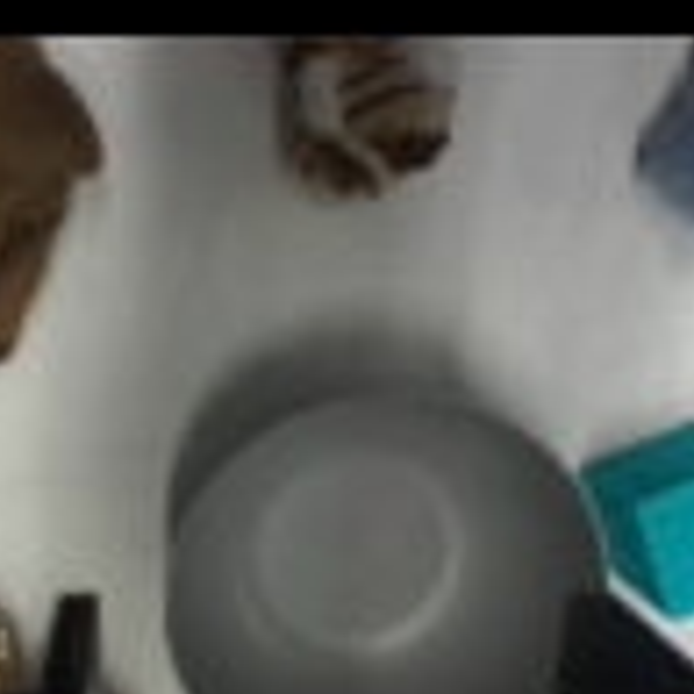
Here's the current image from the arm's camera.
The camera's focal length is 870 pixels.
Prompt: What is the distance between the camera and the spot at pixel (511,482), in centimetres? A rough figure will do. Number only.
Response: 38

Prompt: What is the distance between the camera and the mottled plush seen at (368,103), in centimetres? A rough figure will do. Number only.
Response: 32

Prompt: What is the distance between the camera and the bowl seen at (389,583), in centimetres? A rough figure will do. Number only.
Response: 40

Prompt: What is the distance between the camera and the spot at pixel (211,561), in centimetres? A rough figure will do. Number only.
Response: 36

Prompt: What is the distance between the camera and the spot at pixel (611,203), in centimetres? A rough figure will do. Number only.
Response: 40

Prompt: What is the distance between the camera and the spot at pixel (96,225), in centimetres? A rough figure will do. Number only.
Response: 36

